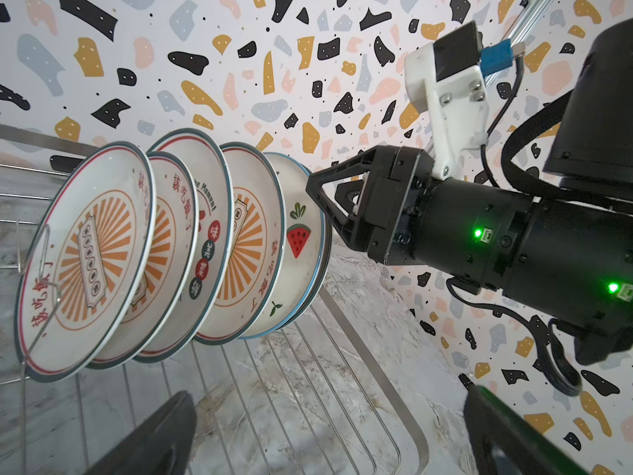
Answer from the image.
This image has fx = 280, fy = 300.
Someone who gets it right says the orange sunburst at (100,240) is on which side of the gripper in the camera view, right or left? left
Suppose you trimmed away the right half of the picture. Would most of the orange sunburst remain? yes
